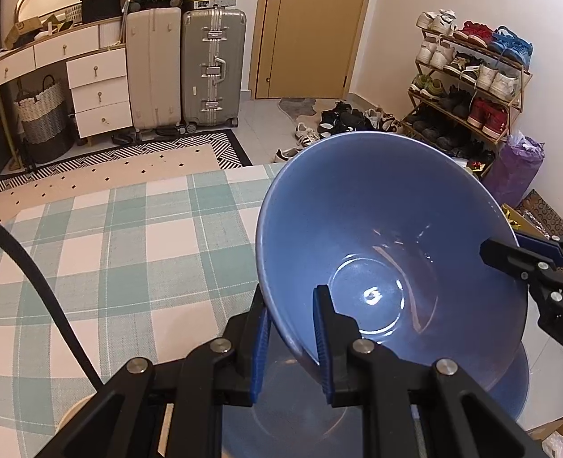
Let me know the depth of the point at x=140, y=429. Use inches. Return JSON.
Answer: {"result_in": 1.9}
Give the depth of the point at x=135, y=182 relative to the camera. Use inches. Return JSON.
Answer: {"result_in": 50.6}
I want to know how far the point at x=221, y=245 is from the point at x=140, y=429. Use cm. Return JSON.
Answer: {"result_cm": 39.7}
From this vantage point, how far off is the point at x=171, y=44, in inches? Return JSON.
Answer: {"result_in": 49.2}
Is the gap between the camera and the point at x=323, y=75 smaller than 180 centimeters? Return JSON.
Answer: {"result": false}
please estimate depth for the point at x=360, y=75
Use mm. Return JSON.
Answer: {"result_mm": 2449}
